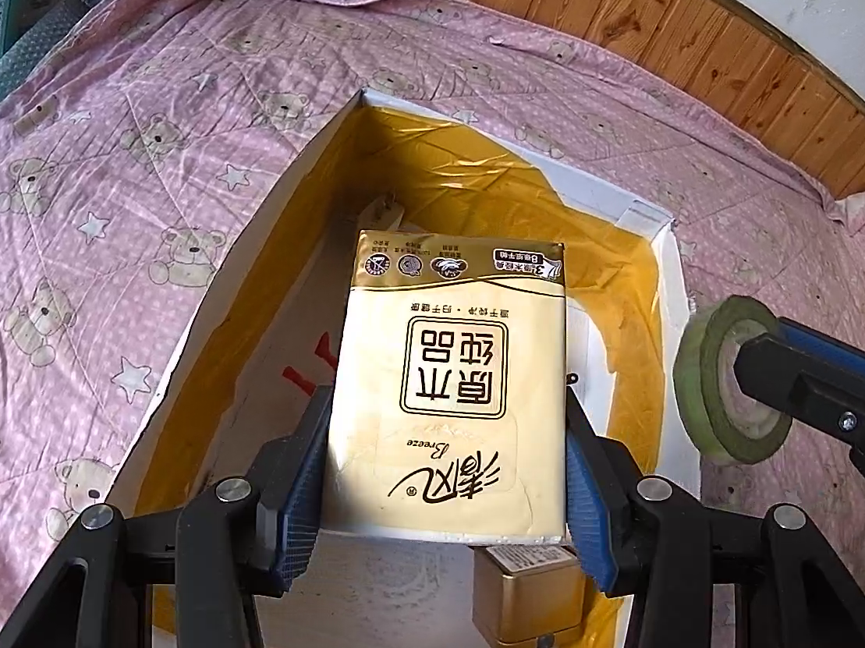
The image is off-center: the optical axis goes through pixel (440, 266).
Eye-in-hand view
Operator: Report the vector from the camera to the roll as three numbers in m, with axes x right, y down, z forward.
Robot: (0.072, 0.039, 0.102)
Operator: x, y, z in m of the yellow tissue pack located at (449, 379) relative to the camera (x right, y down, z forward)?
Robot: (0.001, 0.023, 0.102)
